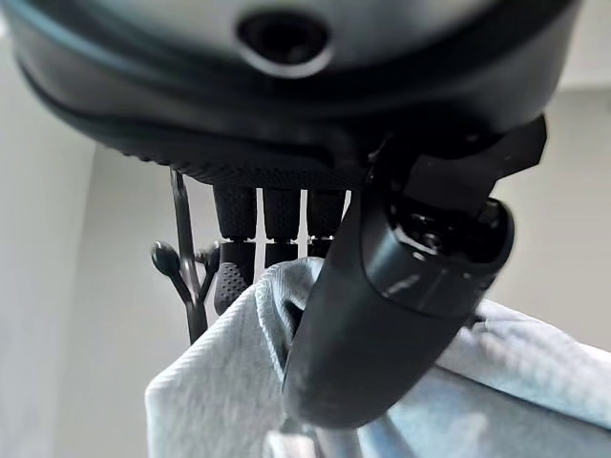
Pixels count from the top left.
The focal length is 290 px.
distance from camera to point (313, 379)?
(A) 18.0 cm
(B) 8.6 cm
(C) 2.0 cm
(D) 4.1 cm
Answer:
(B)
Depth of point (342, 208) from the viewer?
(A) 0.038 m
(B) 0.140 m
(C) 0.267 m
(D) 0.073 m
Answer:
(B)
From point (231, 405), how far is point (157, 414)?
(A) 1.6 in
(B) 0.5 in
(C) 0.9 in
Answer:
(C)
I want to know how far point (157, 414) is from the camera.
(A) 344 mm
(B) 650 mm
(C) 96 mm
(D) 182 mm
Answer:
(C)
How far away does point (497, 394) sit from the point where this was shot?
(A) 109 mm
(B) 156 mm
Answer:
(A)
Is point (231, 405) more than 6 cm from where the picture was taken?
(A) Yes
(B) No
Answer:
(A)
